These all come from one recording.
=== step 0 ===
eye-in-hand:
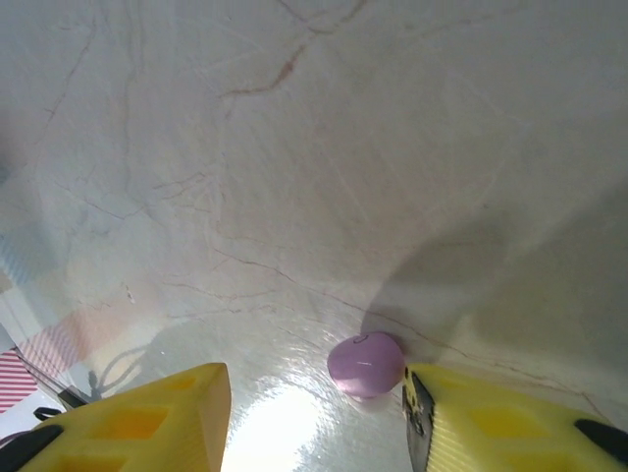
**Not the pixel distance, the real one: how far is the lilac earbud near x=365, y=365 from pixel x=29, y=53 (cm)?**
16.5 cm.

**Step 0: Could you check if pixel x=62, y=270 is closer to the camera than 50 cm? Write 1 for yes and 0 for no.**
1

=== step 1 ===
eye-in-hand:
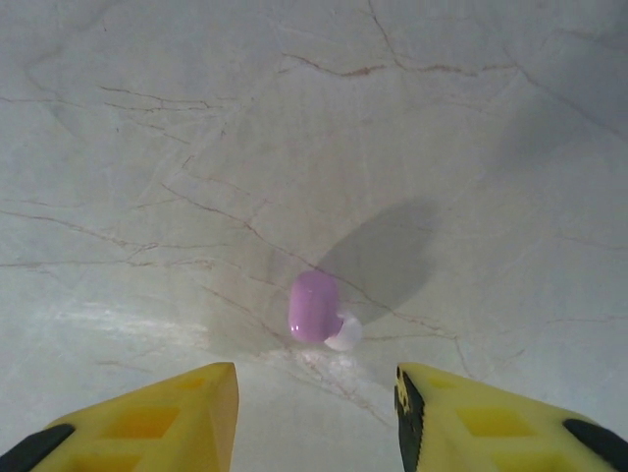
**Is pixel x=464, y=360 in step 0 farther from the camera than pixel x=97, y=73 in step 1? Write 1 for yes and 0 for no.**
0

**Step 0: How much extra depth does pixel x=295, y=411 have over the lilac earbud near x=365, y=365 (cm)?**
5.3 cm.

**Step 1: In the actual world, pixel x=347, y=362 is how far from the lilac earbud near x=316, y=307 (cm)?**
2.7 cm.

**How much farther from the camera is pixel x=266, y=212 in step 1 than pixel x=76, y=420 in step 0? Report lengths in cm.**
5.3 cm.

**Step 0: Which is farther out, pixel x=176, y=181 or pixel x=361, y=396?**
Pixel x=176, y=181.

